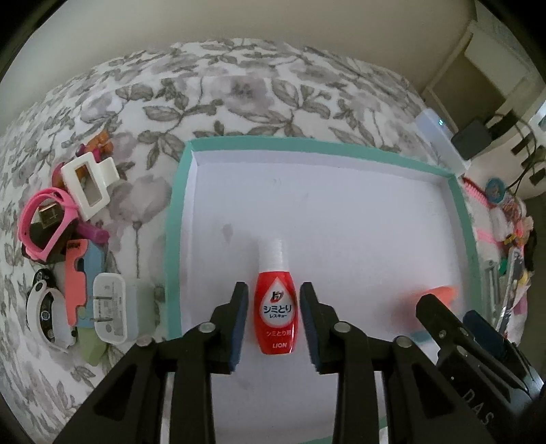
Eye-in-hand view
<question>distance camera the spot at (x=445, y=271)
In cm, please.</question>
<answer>Along the camera's viewing axis, the spot at (x=445, y=271) is 16.7 cm out.</answer>
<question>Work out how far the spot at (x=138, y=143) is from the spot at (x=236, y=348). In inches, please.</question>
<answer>The straight-line distance between the spot at (x=138, y=143) and the spot at (x=236, y=348) is 8.0 in.</answer>
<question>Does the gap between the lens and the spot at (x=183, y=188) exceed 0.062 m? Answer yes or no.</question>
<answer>Yes.</answer>
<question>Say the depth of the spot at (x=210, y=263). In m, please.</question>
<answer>Measured from the camera, the spot at (x=210, y=263) is 0.142 m away.</answer>
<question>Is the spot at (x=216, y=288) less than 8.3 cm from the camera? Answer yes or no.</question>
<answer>No.</answer>
